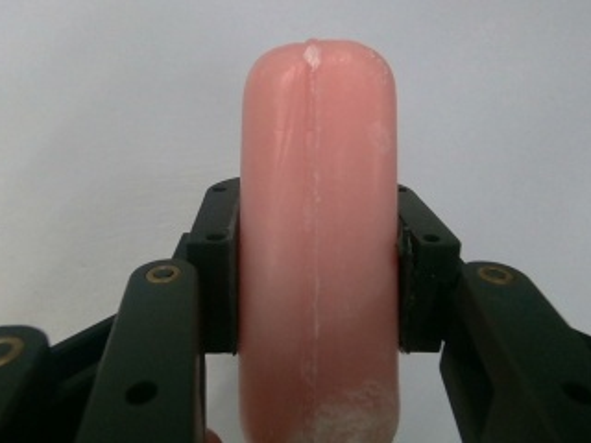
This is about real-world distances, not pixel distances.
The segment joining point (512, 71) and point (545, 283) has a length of 9.9cm.
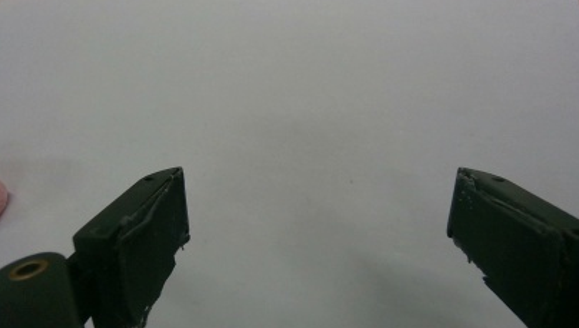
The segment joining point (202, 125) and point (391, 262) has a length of 12.5cm.
